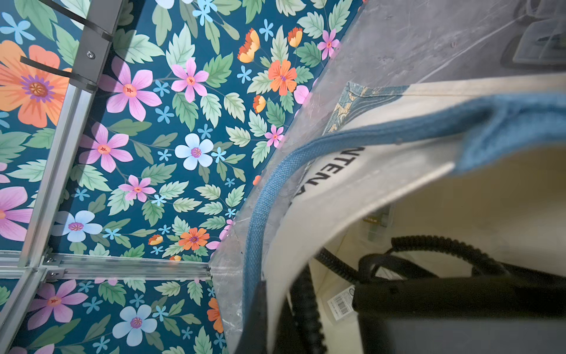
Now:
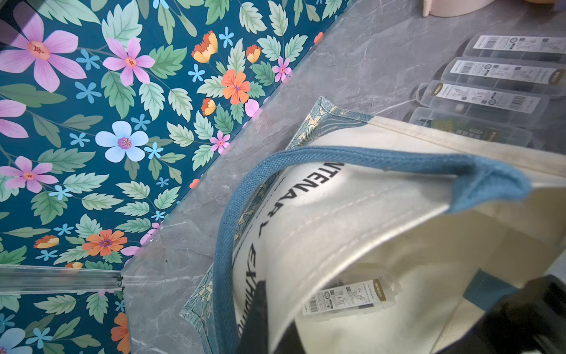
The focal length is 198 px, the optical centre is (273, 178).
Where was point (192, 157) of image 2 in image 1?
[251, 155]
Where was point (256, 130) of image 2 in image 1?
[309, 115]
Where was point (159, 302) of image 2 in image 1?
[240, 289]
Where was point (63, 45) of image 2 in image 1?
[144, 81]
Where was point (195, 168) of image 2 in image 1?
[255, 165]
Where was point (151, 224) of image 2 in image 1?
[226, 221]
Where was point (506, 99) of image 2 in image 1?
out of view
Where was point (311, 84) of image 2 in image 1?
[364, 49]
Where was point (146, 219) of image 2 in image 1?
[221, 216]
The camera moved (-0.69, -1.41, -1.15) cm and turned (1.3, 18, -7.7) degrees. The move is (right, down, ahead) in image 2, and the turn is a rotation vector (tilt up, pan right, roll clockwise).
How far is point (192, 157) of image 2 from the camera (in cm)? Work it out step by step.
Match in image 1: (251, 155)
Lens distortion: small
Without the rotation = (251, 155) rotated by (-1.3, -18, 7.7) degrees = (187, 150)
Disparity in y = 150 - 157 = -7 px, too small to triangulate
Depth by eye ≈ 50.9 cm
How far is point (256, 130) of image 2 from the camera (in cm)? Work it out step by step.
Match in image 1: (309, 115)
Lens distortion: small
Without the rotation = (309, 115) rotated by (-1.3, -18, 7.7) degrees = (254, 122)
Disparity in y = 122 - 130 = -8 px, too small to triangulate
Depth by eye ≈ 50.2 cm
